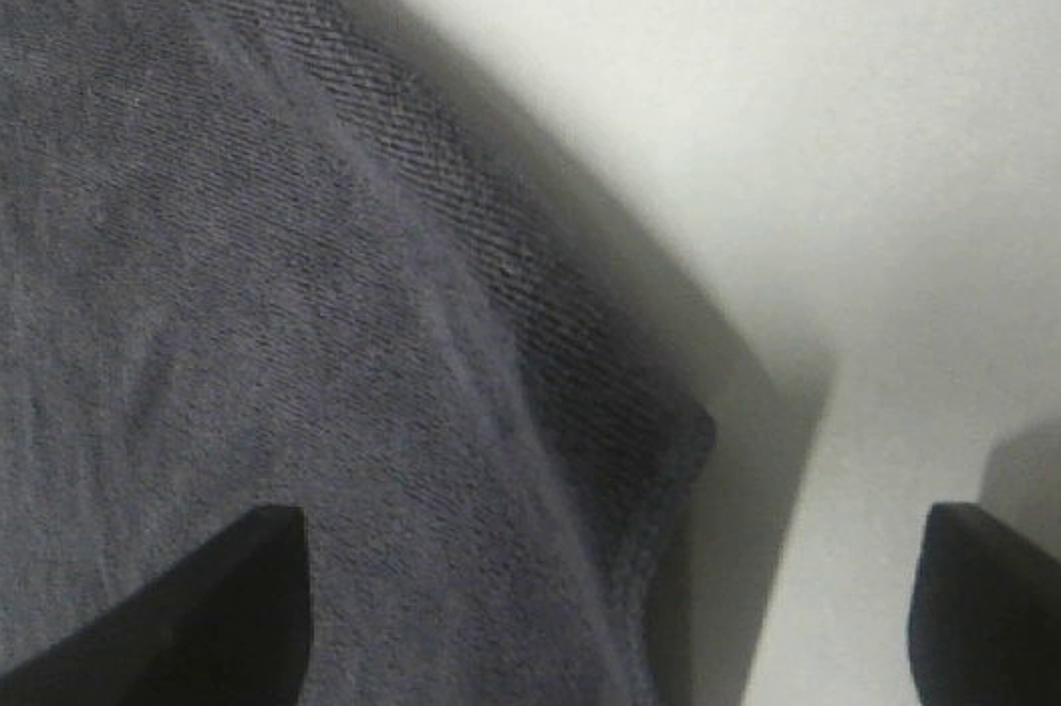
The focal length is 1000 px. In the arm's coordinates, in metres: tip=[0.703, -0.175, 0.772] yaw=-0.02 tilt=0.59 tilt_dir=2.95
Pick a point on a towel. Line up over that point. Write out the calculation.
Towel: at (208, 272)
Going straight down, the gripper lands at: (676, 525)
Error right in the picture: about -0.125 m
Error up in the picture: about 0.013 m
Picture right, in the arm's axes = (cos(yaw), sin(yaw)) = (cos(-0.02), sin(-0.02)) = (1.000, -0.020)
Picture up, in the arm's axes = (-sin(yaw), cos(yaw)) = (0.020, 1.000)
Move = error right * picture right + error up * picture up = -0.125 * (1.000, -0.020) + 0.013 * (0.020, 1.000) = (-0.125, 0.015) m
Goal = tip + move = (0.703, -0.175) + (-0.125, 0.015) = (0.578, -0.160) m
Distance to move = sqrt((-0.125)^2 + 0.015^2) = 0.126 m
Lined up before the move (within 0.02 m)? 0.126 >= 0.02, so no
